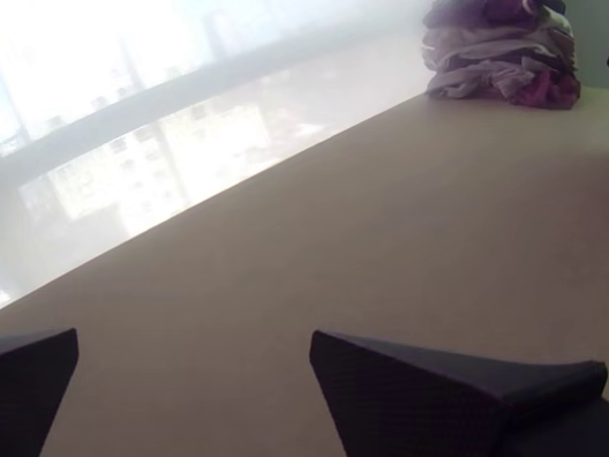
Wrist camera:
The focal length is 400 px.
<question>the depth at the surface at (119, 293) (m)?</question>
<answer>0.365 m</answer>
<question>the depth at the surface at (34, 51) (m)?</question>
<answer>0.493 m</answer>
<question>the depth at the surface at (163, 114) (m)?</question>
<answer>0.657 m</answer>
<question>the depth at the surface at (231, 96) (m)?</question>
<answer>0.729 m</answer>
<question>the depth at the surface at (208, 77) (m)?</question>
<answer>0.692 m</answer>
